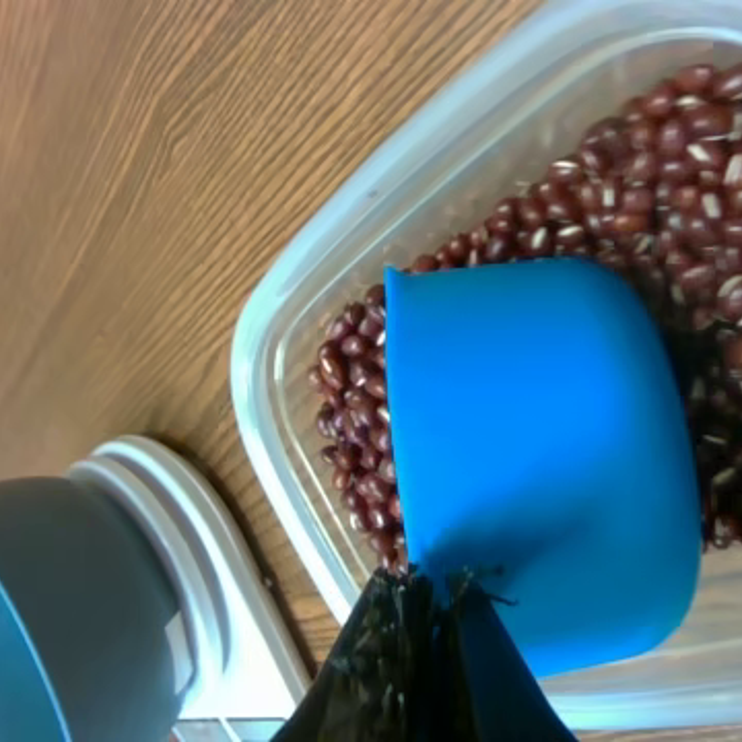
### Based on this photo, what's the distance between the white scale at (231, 646) and the small blue scoop at (543, 450) (inches)? Answer in JSON.
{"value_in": 11.1}

### In this image, which is closer: the white scale or the small blue scoop? Answer in JSON.
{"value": "small blue scoop"}

### Tell me the actual length of the small blue scoop. In inches, please. Answer in JSON.
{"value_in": 2.8}

### For a two-finger grasp, how wide is the small blue scoop (inches)? Answer in JSON.
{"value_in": 1.9}

